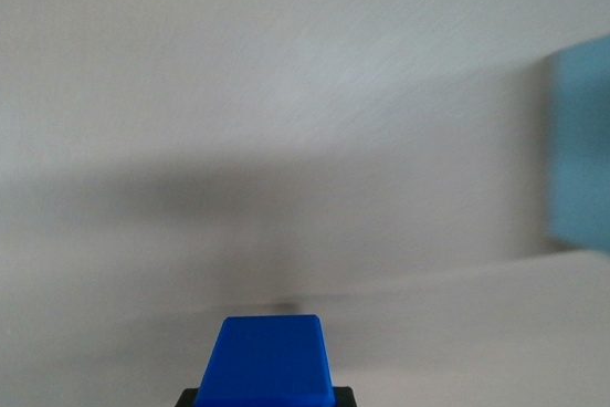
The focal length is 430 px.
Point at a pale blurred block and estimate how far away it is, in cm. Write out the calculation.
Location: (601, 156)
Edges: (597, 39), (597, 249)
Apparent size = 249 - 39 = 210 px
True size ~ 8.5 cm
Distance from the camera = focal length * true size / apparent size = 430 * 8.5 / 210 = 17.4 cm
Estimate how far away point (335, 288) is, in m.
0.23
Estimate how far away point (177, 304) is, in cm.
22.6
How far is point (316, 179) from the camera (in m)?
0.21
